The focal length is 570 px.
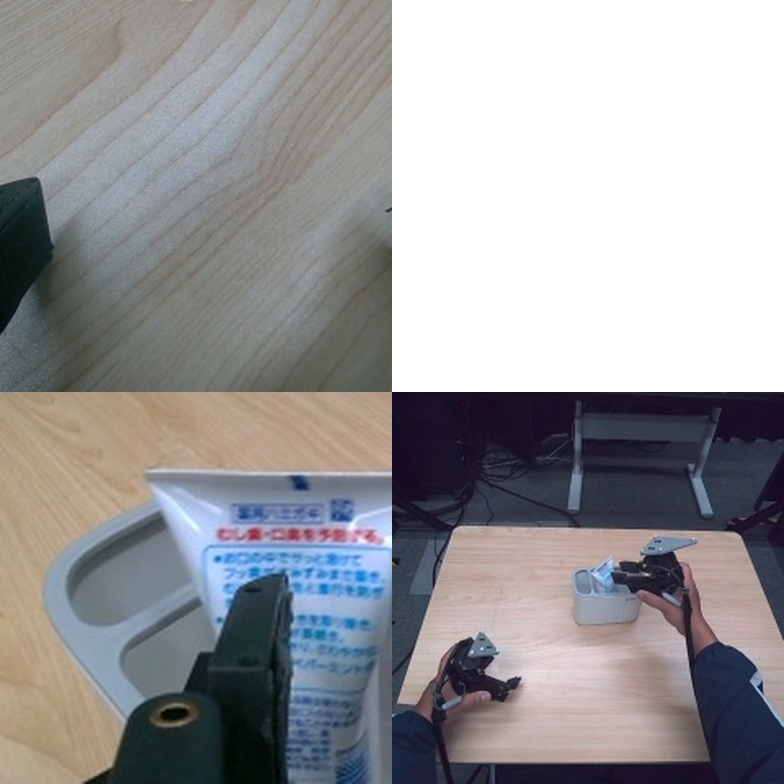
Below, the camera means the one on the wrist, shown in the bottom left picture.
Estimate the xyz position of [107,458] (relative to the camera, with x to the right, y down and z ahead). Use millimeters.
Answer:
(-56, -86, 395)

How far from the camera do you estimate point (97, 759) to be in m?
0.249

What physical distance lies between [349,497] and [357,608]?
0.024 m

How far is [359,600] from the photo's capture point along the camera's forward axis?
0.111 metres

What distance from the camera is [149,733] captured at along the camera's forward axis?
6.6 cm

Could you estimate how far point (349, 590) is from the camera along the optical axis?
4.39 inches

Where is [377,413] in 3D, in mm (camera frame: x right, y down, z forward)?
(131, -128, 393)

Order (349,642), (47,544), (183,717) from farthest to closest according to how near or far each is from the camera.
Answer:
(47,544), (349,642), (183,717)

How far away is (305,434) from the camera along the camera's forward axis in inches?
15.18

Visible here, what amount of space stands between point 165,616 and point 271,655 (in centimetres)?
7.4

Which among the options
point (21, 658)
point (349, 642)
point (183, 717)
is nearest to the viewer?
point (183, 717)

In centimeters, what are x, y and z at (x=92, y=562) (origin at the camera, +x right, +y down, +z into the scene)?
(-2.8, -0.7, 16.6)

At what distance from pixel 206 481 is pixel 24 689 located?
0.620 feet

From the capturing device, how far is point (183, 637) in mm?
151

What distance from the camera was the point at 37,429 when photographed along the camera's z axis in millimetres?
427

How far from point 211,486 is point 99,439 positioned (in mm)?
307

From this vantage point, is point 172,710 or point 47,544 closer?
point 172,710

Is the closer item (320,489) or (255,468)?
(320,489)

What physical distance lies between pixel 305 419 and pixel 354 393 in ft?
0.171

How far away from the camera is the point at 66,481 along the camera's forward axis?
38.3cm

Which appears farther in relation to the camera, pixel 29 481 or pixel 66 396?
pixel 66 396

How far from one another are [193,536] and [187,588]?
0.029 meters

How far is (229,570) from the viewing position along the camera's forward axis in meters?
0.121
